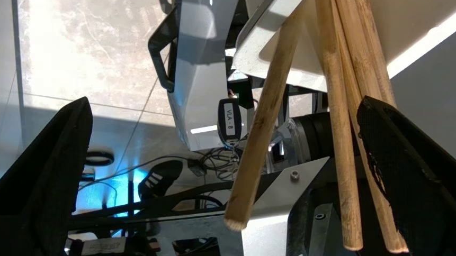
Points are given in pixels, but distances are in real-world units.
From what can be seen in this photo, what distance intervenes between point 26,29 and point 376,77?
0.841m

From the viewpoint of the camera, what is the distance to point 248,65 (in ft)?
0.457

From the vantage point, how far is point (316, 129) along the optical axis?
45.9 centimetres

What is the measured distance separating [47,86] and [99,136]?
31.5cm

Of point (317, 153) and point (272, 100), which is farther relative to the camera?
point (317, 153)

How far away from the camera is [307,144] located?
452 mm

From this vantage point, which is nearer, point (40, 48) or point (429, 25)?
point (429, 25)

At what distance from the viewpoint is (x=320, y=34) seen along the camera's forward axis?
5.83 inches

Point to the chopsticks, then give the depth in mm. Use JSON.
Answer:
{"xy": [264, 114], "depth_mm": 108}

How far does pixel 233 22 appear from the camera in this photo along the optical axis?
1.790ft

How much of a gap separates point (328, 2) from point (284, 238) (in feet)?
0.975

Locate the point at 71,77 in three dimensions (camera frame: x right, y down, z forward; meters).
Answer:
(-0.436, -0.143, 0.919)

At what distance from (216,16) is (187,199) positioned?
0.891 feet

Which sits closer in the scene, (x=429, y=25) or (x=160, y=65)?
(x=429, y=25)

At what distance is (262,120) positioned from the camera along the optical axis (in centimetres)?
10.7

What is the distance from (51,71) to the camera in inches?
34.83

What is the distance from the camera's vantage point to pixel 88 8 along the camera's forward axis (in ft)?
2.448

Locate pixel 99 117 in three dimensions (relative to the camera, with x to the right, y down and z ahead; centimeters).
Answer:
(-43.1, -3.6, 110.5)
